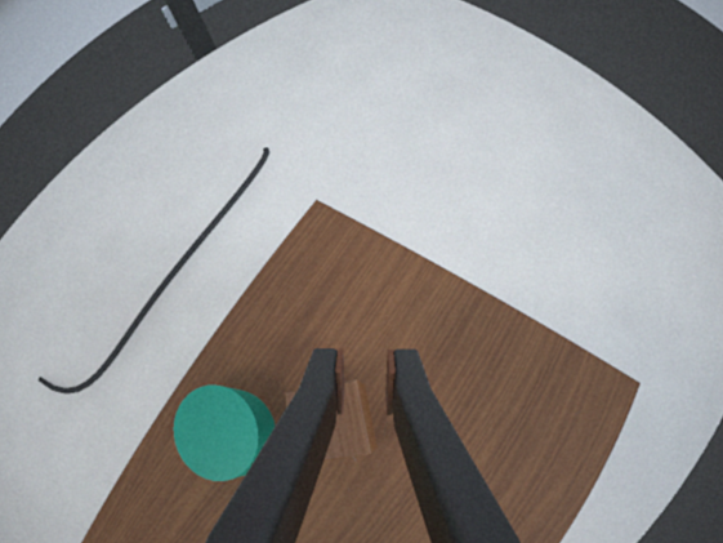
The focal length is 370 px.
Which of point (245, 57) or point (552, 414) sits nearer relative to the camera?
point (552, 414)

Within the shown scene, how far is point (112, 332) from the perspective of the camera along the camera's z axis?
0.840ft

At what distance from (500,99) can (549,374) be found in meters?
0.24

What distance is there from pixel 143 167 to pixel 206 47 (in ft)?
6.53

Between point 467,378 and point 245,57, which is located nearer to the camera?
point 467,378

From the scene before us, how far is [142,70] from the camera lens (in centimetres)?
202.1

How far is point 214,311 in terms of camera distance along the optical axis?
0.826 feet

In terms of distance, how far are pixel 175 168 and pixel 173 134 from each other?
0.06 metres

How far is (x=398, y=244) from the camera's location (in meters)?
0.25

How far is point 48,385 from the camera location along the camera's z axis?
0.781ft

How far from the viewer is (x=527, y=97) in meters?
0.30

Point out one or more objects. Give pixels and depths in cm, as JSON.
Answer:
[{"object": "cap", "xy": [221, 431], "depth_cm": 18.7}]

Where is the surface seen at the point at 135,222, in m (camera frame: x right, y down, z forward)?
(-0.213, -0.045, 0.297)

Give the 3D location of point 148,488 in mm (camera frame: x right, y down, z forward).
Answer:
(-156, 159, 203)

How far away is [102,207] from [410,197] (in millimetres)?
314

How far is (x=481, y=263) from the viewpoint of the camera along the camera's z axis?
0.24 meters

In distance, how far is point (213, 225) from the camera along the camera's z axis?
27.5 cm
